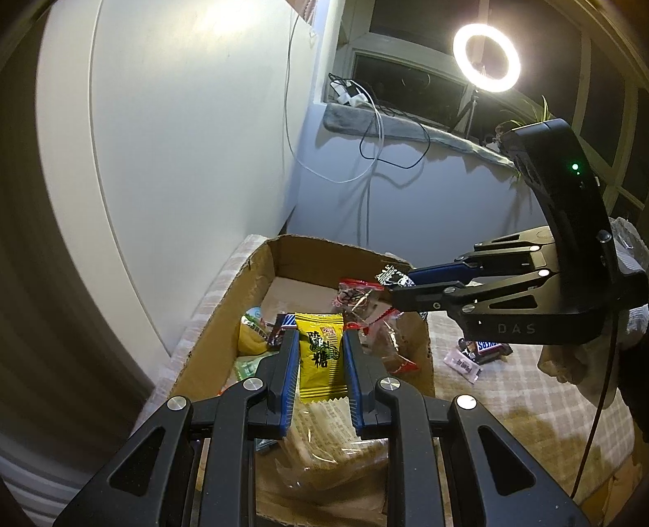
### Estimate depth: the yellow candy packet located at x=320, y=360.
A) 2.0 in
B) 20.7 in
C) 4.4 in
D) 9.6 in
C) 4.4 in

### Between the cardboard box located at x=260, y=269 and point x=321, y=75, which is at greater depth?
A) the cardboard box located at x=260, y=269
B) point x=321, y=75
B) point x=321, y=75

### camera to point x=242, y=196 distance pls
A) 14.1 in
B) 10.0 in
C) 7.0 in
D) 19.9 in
A) 14.1 in

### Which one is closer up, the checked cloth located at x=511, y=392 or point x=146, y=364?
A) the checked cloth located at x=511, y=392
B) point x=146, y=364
B) point x=146, y=364

